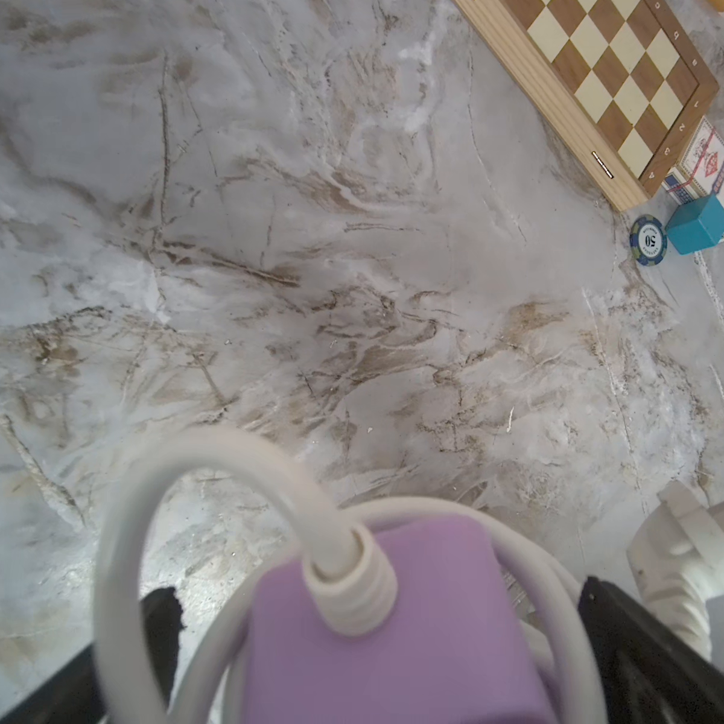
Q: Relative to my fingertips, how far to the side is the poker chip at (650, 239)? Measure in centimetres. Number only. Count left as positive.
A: -22.7
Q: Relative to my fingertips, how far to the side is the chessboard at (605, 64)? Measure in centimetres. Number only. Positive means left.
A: -16.1
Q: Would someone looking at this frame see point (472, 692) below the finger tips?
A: yes
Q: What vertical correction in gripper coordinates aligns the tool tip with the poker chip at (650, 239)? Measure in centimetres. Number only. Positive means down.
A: -2.9
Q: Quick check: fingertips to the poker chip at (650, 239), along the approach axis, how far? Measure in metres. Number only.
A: 0.295
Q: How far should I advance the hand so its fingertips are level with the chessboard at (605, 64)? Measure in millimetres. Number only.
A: 296
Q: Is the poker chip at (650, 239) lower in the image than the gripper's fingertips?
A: no
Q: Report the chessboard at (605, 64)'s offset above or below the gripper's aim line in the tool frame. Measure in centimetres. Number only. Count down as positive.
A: -14.4
